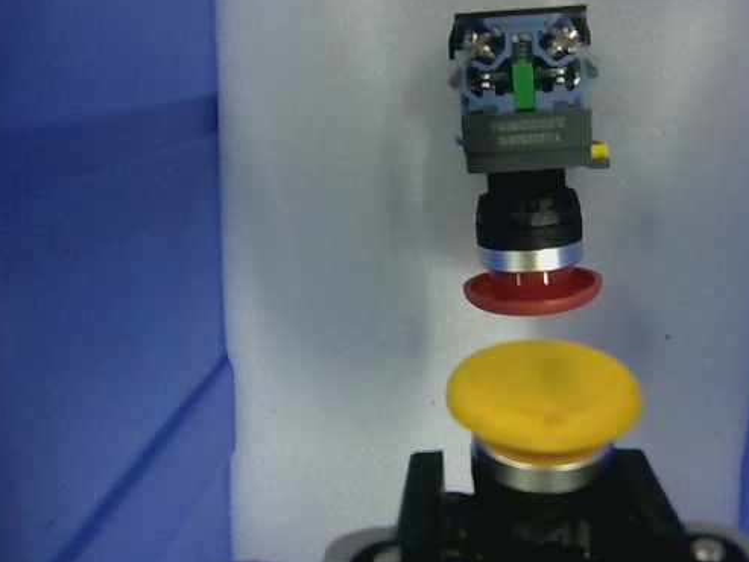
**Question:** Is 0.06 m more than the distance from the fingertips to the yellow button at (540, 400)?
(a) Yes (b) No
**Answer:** a

